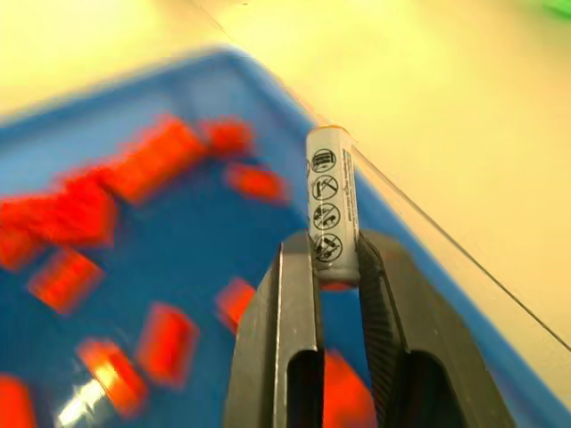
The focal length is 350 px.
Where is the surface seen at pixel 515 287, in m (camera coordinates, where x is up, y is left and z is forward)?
(-0.041, -0.130, 0.194)

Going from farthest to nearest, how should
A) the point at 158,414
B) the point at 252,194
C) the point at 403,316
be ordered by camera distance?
the point at 252,194
the point at 158,414
the point at 403,316

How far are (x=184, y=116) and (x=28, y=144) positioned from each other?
9.8 cm

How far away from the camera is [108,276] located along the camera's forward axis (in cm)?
19.1

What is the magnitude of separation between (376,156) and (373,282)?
0.600 ft

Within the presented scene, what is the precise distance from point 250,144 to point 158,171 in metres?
0.060

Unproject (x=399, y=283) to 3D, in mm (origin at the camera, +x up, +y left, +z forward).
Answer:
(-14, -23, 68)

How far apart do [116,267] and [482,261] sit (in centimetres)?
20.8

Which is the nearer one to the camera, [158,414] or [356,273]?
[356,273]

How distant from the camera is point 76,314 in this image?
18.1 centimetres

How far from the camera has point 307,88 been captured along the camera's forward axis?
0.267 meters

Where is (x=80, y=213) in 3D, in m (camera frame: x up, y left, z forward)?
(0.000, 0.115, 0.201)

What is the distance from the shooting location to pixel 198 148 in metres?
0.223

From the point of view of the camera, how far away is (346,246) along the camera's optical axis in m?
0.091

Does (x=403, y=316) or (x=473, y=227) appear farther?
(x=473, y=227)

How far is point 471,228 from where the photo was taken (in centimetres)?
21.5

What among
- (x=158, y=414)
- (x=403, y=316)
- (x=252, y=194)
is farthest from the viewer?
(x=252, y=194)

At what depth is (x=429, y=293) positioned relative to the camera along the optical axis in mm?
67

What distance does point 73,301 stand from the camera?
0.184 meters

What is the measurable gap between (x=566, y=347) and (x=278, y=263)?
0.179 meters

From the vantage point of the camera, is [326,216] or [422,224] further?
[422,224]

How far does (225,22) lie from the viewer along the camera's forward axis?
11.74 inches
